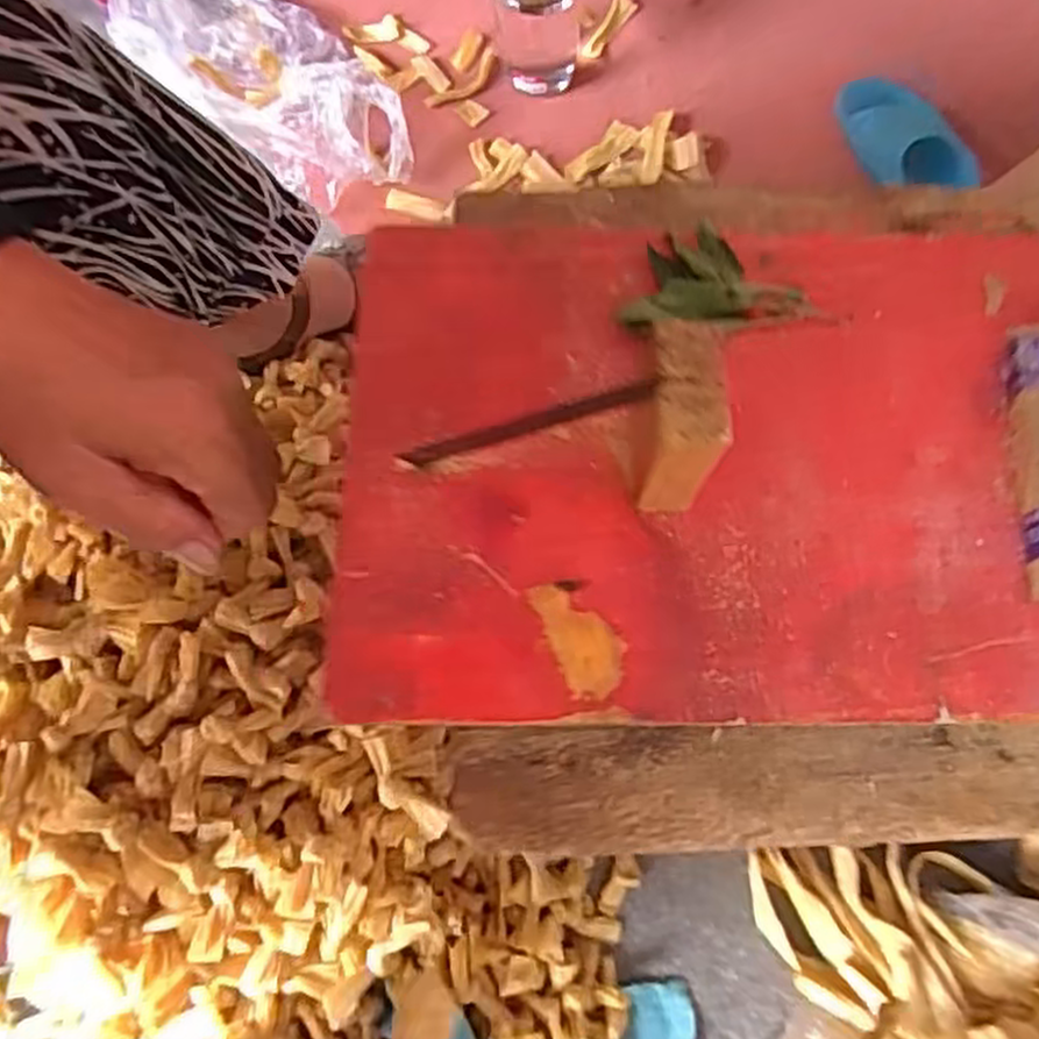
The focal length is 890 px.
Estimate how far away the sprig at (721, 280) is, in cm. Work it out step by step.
Endpoints: (620, 312), (814, 310)
Real size ≈ 6.8 cm
Size in the image = √((814 - 620)² + (312 - 310)²) = 194 px
Depth = focal length · real size / size in the image = 890 · 6.8 / 194 = 31.2 cm
